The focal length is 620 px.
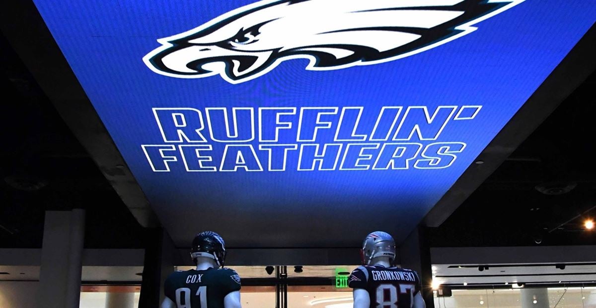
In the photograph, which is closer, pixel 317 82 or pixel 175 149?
pixel 317 82

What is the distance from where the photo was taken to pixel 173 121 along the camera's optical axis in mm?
5871

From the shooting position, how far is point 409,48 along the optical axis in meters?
4.77

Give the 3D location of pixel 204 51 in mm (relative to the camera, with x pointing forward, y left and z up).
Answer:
(4770, 725, 793)

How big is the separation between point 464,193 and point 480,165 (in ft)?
3.30

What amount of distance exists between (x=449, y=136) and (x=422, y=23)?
2.09m

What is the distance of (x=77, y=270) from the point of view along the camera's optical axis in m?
10.3

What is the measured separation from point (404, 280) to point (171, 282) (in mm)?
1684

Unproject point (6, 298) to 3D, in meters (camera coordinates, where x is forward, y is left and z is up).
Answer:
(14.51, 6.88, -3.39)

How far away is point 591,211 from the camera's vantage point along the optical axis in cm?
1121

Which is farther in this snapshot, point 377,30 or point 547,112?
point 547,112

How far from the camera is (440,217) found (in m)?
9.03

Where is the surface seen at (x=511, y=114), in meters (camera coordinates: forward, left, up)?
(5.84, -2.03, 0.38)

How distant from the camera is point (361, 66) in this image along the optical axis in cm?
502

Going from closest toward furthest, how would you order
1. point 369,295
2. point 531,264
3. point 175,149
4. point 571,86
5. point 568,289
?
point 369,295 → point 571,86 → point 175,149 → point 531,264 → point 568,289

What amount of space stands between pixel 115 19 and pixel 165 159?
262 cm

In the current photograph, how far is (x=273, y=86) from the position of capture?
529cm

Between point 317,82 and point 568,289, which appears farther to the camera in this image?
point 568,289

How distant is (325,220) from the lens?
9164 mm

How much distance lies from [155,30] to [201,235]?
154 cm

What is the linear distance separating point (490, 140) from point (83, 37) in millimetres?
4100

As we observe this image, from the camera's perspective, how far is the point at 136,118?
5.82 m

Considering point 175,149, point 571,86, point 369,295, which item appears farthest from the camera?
point 175,149
